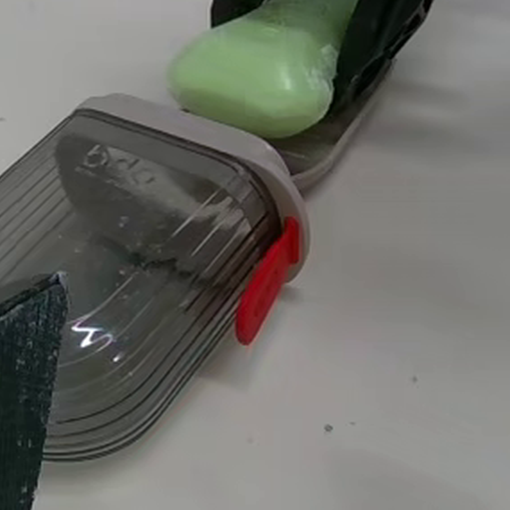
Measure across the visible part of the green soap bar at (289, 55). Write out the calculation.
True size ≈ 3.8 cm
Edges: (207, 33), (335, 68)
Size in pixels = sqrt((335 - 207)^2 + (68 - 33)^2) = 133 px
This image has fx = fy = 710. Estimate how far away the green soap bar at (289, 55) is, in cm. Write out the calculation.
Distance from the camera = focal length * true size / size in pixels = 710 * 3.8 / 133 = 20.3 cm
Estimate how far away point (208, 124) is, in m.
0.168
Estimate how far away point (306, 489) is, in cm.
12.6
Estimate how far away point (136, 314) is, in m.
0.145
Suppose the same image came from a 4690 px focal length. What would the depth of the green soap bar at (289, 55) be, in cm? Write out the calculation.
Distance from the camera = focal length * true size / size in pixels = 4690 * 3.8 / 133 = 134.0 cm
